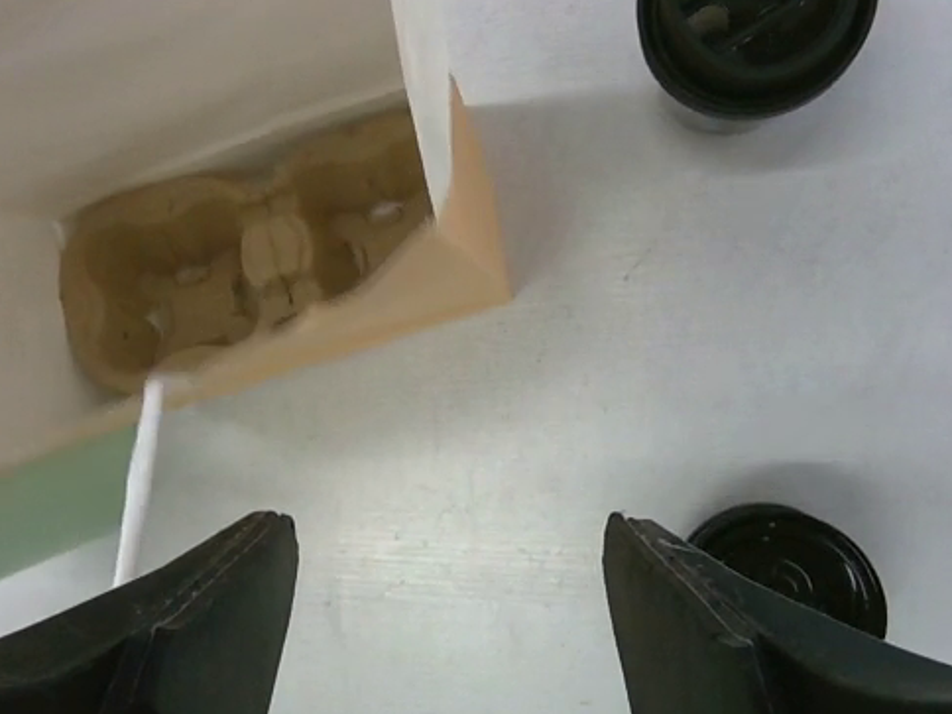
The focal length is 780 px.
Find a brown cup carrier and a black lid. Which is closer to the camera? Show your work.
Brown cup carrier: at (189, 266), depth ≈ 42.6 cm
Black lid: at (754, 10), depth ≈ 29.0 cm
Depths: 29.0 < 42.6
Closer: black lid
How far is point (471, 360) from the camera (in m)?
0.429
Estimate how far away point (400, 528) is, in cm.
44.6
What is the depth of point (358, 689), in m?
0.460
